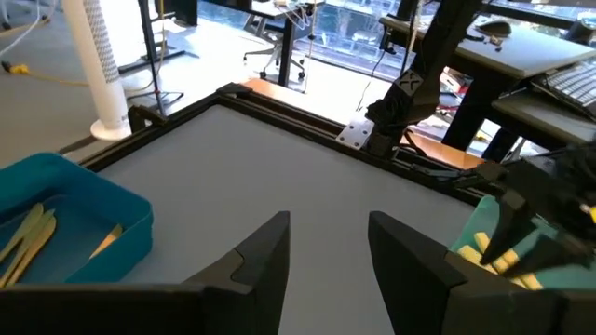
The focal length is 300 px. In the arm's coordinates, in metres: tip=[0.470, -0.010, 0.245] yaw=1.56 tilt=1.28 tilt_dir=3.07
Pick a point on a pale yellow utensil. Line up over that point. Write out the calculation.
Pale yellow utensil: pixel (47, 233)
Spot straight below the gripper: below the picture
Gap right in the picture ~ -0.282 m
Gap up in the picture ~ 0.172 m
Picture right, in the arm's axes = (cos(yaw), sin(yaw)) = (cos(1.56), sin(1.56)) = (0.011, 1.000)
Picture up, in the arm's axes = (-sin(yaw), cos(yaw)) = (-1.000, 0.011)
Move = gap right * picture right + gap up * picture up = -0.282 * (0.011, 1.000) + 0.172 * (-1.000, 0.011) = (-0.175, -0.280) m
Target = tip + move = (0.470, -0.010) + (-0.175, -0.280) = (0.295, -0.290) m
Length of the move = sqrt((-0.175)**2 + (-0.280)**2) = 0.330 m
Lined up already (within 0.02 m)? 0.330 >= 0.02, so no
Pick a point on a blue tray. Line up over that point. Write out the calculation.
Blue tray: pixel (94, 205)
Spot straight below the gripper: below the picture
Gap right in the picture ~ -0.249 m
Gap up in the picture ~ 0.218 m
Picture right, in the arm's axes = (cos(yaw), sin(yaw)) = (cos(1.56), sin(1.56)) = (0.011, 1.000)
Picture up, in the arm's axes = (-sin(yaw), cos(yaw)) = (-1.000, 0.011)
Move = gap right * picture right + gap up * picture up = -0.249 * (0.011, 1.000) + 0.218 * (-1.000, 0.011) = (-0.221, -0.247) m
Target = tip + move = (0.470, -0.010) + (-0.221, -0.247) = (0.249, -0.257) m
Length of the move = sqrt((-0.221)**2 + (-0.247)**2) = 0.331 m
Lined up already (within 0.02 m)? 0.331 >= 0.02, so no
